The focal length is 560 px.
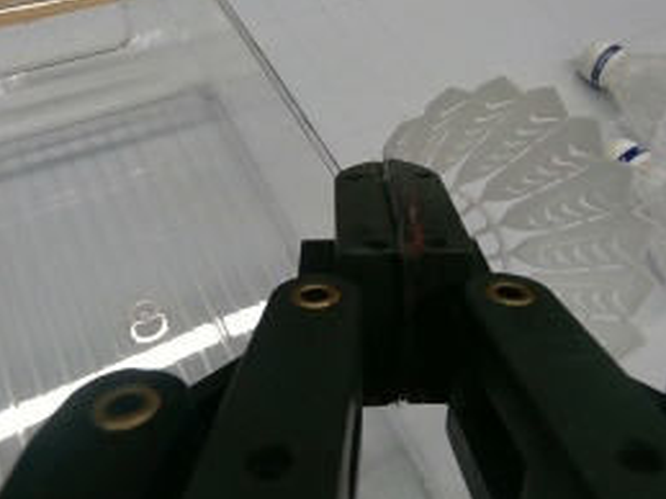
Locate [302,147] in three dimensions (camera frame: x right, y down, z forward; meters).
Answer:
(-0.016, -0.055, 0.302)

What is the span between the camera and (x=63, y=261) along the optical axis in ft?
0.83

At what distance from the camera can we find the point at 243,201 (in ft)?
0.92

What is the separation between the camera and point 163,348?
23.8cm

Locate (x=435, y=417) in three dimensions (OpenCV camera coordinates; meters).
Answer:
(0.044, 0.071, 0.235)

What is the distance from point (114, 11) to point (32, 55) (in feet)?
0.18

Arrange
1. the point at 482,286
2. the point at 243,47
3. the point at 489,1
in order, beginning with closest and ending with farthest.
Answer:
the point at 482,286 < the point at 243,47 < the point at 489,1

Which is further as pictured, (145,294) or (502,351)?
(145,294)

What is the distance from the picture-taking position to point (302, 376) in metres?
0.07

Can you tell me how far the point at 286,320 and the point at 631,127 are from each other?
1.073 ft

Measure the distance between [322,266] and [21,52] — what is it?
300mm

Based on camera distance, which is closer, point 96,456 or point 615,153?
point 96,456

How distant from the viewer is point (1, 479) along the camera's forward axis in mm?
208

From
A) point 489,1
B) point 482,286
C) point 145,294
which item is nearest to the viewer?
point 482,286

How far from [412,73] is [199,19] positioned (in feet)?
0.45

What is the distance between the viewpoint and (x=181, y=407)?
0.06 m

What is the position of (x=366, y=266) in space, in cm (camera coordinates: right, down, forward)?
(0.5, 0.3, 9.0)

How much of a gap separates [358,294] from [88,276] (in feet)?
0.67

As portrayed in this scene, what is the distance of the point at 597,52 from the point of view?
0.33m

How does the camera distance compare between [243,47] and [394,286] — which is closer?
[394,286]

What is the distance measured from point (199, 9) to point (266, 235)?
0.566 feet

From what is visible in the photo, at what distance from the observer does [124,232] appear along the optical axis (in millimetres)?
265

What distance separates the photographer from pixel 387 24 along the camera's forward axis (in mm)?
360
